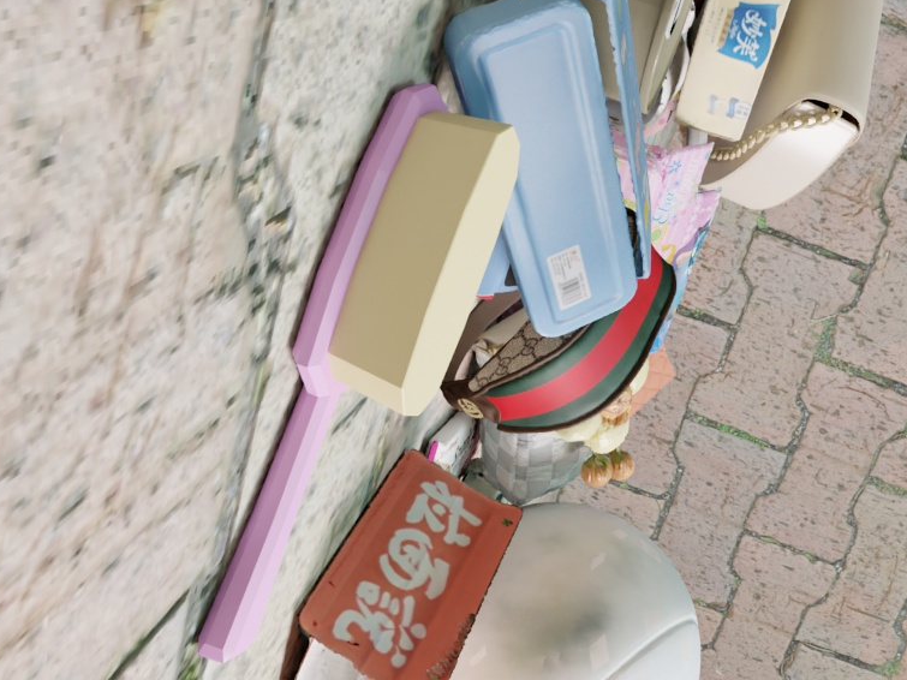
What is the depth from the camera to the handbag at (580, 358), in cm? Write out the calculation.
Opposite edges: (444, 396), (677, 278)
Actual span parallel to the image plane ≈ 15.9 cm
Span in pixels = √((677 − 444)² + (396 − 278)²) = 261 px
Focal length ≈ 1100 px
Depth = focal length × actual span ÷ span in pixels = 1100 × 15.9 ÷ 261 = 67.0 cm
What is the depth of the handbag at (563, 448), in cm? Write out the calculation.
Opposite edges: (519, 309), (519, 505)
Actual span parallel to the image plane ≈ 14.5 cm
Span in pixels = 505 − 309 = 196 px
Depth = focal length × actual span ÷ span in pixels = 1100 × 14.5 ÷ 196 = 81.4 cm
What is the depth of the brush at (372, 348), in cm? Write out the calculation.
Opposite edges: (438, 92), (219, 662)
Actual span parallel to the image plane ≈ 23.5 cm
Span in pixels = √((438 − 219)² + (662 − 92)²) = 611 px
Depth = focal length × actual span ÷ span in pixels = 1100 × 23.5 ÷ 611 = 42.3 cm
